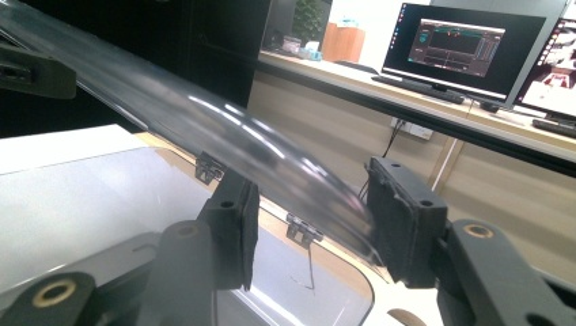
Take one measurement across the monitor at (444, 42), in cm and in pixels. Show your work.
Real span ≈ 59.1 cm
Opposite edges: (394, 30), (523, 61)
Span in pixels = √((523 − 394)² + (61 − 30)²) = 133 px
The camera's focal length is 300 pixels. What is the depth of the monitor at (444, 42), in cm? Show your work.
Depth = focal length × real span / span in pixels = 300 × 59.1 / 133 = 133.3 cm
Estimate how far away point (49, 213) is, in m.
0.227
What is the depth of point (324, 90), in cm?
105.6
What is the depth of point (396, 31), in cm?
153.5
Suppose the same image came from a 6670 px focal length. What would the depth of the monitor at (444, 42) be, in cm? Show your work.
Depth = focal length × real span / span in pixels = 6670 × 59.1 / 133 = 2963.9 cm
